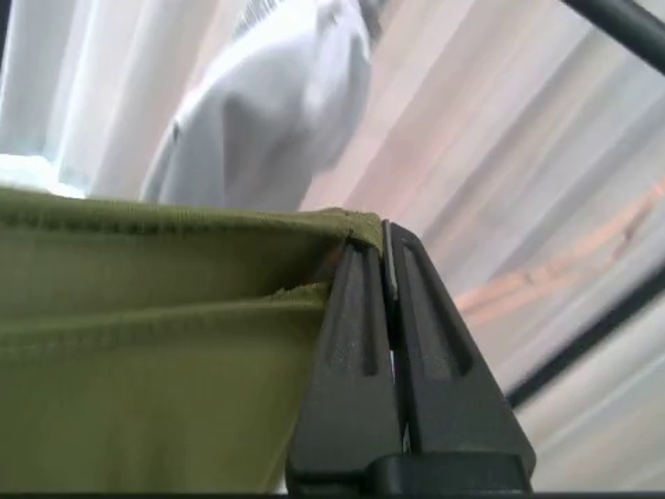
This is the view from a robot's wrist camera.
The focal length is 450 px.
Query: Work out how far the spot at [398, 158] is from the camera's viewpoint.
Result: Approximately 102 centimetres
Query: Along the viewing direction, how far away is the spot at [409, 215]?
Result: Approximately 106 centimetres
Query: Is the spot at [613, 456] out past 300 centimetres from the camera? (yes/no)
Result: No
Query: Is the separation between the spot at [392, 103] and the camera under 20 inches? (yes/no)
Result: No
